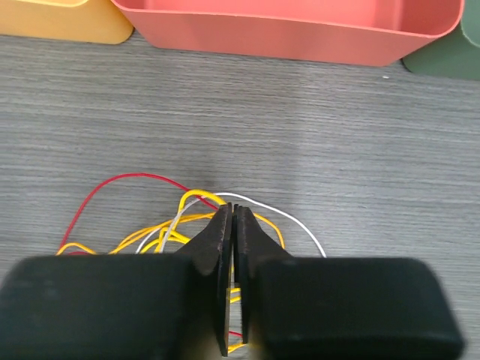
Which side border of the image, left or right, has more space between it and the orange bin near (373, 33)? left
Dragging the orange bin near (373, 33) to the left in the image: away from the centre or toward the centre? toward the centre
